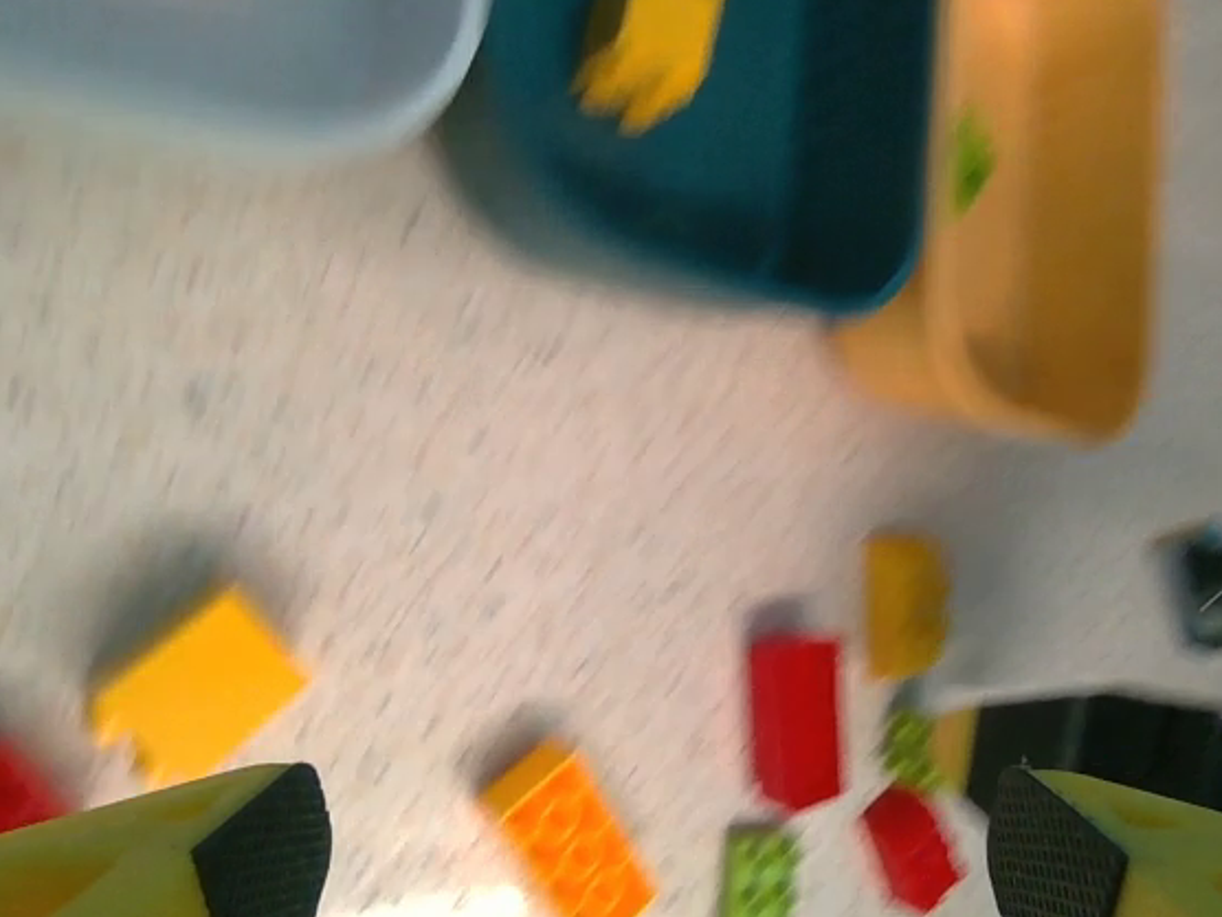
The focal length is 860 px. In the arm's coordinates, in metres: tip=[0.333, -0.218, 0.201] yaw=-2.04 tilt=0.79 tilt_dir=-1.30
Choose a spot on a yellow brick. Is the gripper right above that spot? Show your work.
Yellow brick: at (218, 676)
Where the gripper would land: (277, 635)
Offset right in the image ≈ -0.020 m
Offset up in the image ≈ -0.005 m
Image right, in the arm's axes = (cos(yaw), sin(yaw)) = (cos(-2.04), sin(-2.04)) = (-0.452, -0.892)
Image up, in the arm's axes = (-sin(yaw), cos(yaw)) = (0.892, -0.452)
Move = offset right × image right + offset up × image up = -0.020 × (-0.452, -0.892) + (-0.005) × (0.892, -0.452) = (0.005, 0.020) m
Goal = tip + move = (0.333, -0.218) + (0.005, 0.020) = (0.338, -0.198) m
Distance to move = √(0.005² + 0.020²) = 0.021 m
Lined up (within 0.02 m)? 0.021 ≥ 0.02, so no
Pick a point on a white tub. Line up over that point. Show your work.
White tub: at (253, 64)
Where the gripper would land: (277, 635)
Offset right in the image ≈ -0.011 m
Offset up in the image ≈ 0.158 m
Image right, in the arm's axes = (cos(yaw), sin(yaw)) = (cos(-2.04), sin(-2.04)) = (-0.452, -0.892)
Image up, in the arm's axes = (-sin(yaw), cos(yaw)) = (0.892, -0.452)
Move = offset right × image right + offset up × image up = -0.011 × (-0.452, -0.892) + 0.158 × (0.892, -0.452) = (0.146, -0.062) m
Goal = tip + move = (0.333, -0.218) + (0.146, -0.062) = (0.479, -0.280) m
Distance to move = √(0.146² + (-0.062)²) = 0.159 m
Already lined up (within 0.02 m)? 0.159 ≥ 0.02, so no
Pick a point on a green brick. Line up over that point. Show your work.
Green brick: at (761, 856)
Where the gripper would land: (277, 635)
Offset right in the image ≈ 0.173 m
Offset up in the image ≈ -0.096 m
Image right, in the arm's axes = (cos(yaw), sin(yaw)) = (cos(-2.04), sin(-2.04)) = (-0.452, -0.892)
Image up, in the arm's axes = (-sin(yaw), cos(yaw)) = (0.892, -0.452)
Move = offset right × image right + offset up × image up = 0.173 × (-0.452, -0.892) + (-0.096) × (0.892, -0.452) = (-0.164, -0.111) m
Goal = tip + move = (0.333, -0.218) + (-0.164, -0.111) = (0.169, -0.329) m
Distance to move = √((-0.164)² + (-0.111)²) = 0.198 m
Already lined up (within 0.02 m)? 0.198 ≥ 0.02, so no
